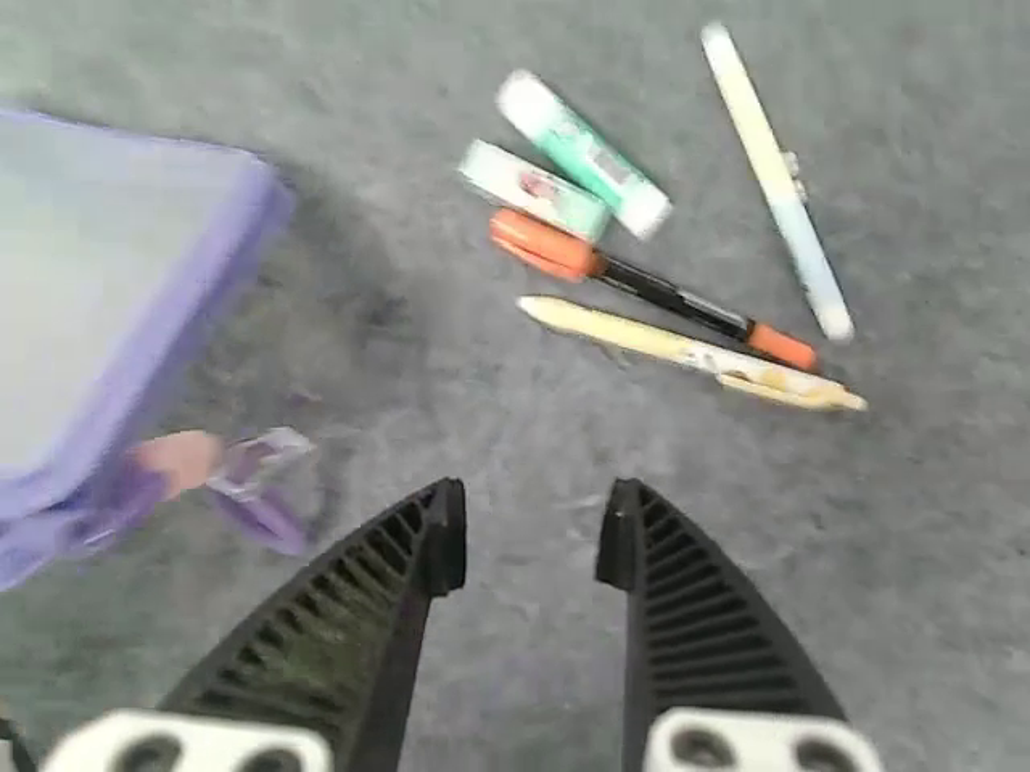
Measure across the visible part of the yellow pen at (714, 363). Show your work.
True size ~ 14.8 cm
Edges: (518, 304), (866, 409)
Size in pixels = sqrt((866 - 518)**2 + (409 - 304)**2) = 363 px
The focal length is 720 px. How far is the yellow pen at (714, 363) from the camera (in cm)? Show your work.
Distance = focal length * true size / size in pixels = 720 * 14.8 / 363 = 29.4 cm
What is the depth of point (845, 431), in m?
0.296
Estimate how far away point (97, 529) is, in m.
0.160
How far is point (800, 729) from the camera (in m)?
0.073
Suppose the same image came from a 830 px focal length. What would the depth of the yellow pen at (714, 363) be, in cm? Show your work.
Distance = focal length * true size / size in pixels = 830 * 14.8 / 363 = 33.8 cm
